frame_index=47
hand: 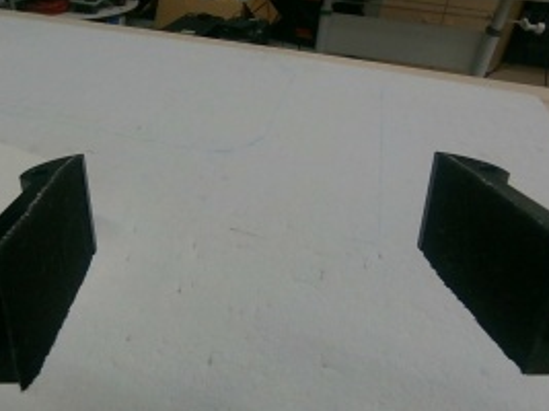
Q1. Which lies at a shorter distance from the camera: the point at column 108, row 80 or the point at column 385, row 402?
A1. The point at column 385, row 402

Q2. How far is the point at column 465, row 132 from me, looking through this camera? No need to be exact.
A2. Roughly 320 millimeters

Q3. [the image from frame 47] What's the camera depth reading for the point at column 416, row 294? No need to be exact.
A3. Roughly 186 millimeters

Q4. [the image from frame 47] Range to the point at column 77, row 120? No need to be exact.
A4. Roughly 274 millimeters

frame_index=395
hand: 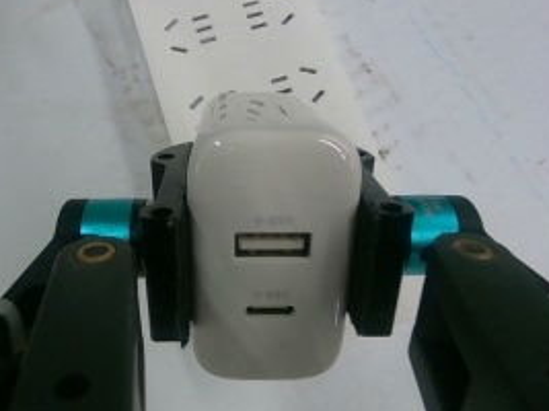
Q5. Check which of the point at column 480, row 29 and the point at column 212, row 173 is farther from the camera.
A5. The point at column 480, row 29

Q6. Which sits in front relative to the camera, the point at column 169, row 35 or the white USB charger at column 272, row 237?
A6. The white USB charger at column 272, row 237

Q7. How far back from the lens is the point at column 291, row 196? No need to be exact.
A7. Roughly 86 millimeters

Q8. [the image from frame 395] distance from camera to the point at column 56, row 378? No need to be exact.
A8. Roughly 49 millimeters

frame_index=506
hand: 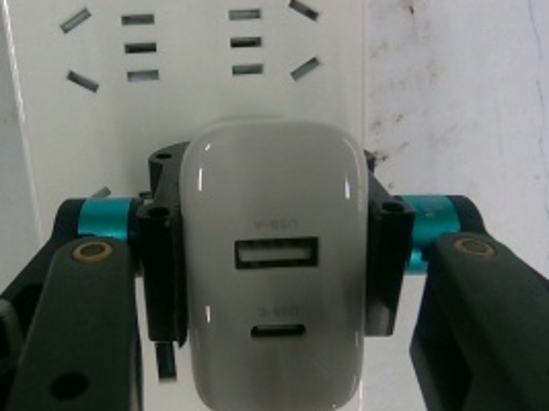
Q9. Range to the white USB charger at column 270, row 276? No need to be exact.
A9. Roughly 84 millimeters

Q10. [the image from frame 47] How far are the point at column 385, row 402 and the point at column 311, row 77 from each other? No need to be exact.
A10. Roughly 288 millimeters

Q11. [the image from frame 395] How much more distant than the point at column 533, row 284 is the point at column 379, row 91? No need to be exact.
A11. Roughly 170 millimeters

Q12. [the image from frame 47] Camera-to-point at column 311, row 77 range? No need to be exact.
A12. Roughly 378 millimeters

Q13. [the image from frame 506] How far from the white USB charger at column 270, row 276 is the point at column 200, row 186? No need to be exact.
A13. Roughly 21 millimeters

